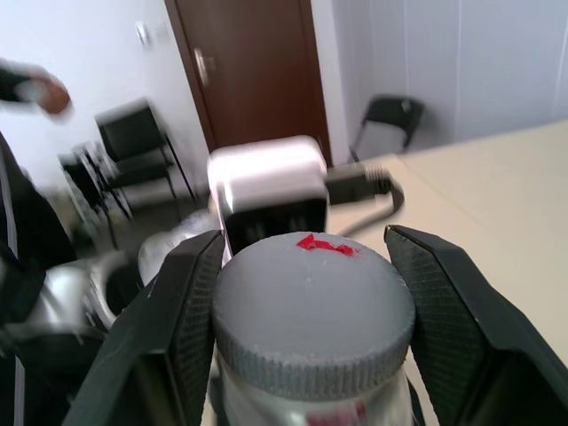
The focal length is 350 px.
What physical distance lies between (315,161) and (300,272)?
0.059m

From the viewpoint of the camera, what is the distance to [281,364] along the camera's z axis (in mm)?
66

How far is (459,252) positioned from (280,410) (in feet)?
0.166

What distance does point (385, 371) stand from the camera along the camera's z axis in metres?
0.070

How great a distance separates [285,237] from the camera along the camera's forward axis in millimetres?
101

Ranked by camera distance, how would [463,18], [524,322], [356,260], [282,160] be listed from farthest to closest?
[463,18]
[282,160]
[356,260]
[524,322]

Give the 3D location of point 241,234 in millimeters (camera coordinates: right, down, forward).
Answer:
(-14, 8, 134)

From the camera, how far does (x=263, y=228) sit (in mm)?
134

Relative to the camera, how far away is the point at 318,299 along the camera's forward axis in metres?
0.079

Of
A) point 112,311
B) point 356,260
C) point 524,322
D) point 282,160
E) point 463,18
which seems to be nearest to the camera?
point 524,322

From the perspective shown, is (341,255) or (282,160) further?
(282,160)

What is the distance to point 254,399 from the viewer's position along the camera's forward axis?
73 mm

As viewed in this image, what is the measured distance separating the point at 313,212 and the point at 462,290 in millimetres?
74

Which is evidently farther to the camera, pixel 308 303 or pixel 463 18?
pixel 463 18

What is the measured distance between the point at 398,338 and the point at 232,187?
76 mm

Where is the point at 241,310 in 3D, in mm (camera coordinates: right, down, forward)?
(-8, 21, 77)

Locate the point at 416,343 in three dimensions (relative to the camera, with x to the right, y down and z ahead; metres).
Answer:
(0.033, 0.031, 0.082)

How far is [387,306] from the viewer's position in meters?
0.077

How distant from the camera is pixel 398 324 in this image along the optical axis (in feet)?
0.242

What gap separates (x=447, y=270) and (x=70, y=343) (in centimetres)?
28.1

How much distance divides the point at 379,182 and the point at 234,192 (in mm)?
66

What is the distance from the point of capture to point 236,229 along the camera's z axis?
0.132 meters

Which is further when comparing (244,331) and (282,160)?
(282,160)
